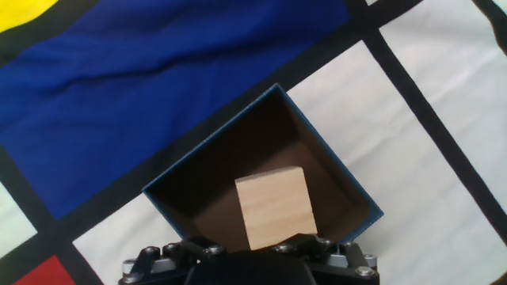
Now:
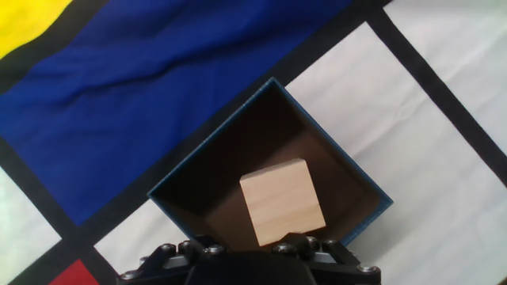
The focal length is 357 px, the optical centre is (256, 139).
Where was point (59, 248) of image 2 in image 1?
[33, 242]
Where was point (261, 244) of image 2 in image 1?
[252, 248]
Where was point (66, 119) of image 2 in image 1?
[54, 107]
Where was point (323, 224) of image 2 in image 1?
[315, 231]
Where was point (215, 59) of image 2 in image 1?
[216, 62]
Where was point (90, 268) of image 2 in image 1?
[66, 266]
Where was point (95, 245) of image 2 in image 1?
[74, 242]
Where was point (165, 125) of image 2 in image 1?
[159, 123]
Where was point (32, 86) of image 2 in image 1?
[20, 71]
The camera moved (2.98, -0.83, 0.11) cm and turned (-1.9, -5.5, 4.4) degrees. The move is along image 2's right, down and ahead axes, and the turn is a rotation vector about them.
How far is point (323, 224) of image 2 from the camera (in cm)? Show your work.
In image 1: (315, 231)
Lens distortion: small
Without the rotation = (315, 231) rotated by (1.9, 5.5, -4.4) degrees = (357, 214)
Parallax in x = 357 - 323 = 34 px
Pixels from centre = 357 - 256 = 101 px
Depth = (focal length * move right - pixels from centre * move ahead) / parallax = (357 * 2.98 - 101 * 0.11) / 34 = (1063.86 - 11.11) / 34 = 1052.75 / 34 = 31.0 cm
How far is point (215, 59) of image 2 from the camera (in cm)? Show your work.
In image 1: (216, 62)
Lens distortion: small
Without the rotation = (216, 62) rotated by (1.9, 5.5, -4.4) degrees = (244, 52)
Parallax in x = 244 - 215 = 29 px
Pixels from centre = 244 - 256 = -12 px
Depth = (focal length * move right - pixels from centre * move ahead) / parallax = (357 * 2.98 - (-12) * 0.11) / 29 = (1063.86 - (-1.32)) / 29 = 1065.18 / 29 = 36.7 cm
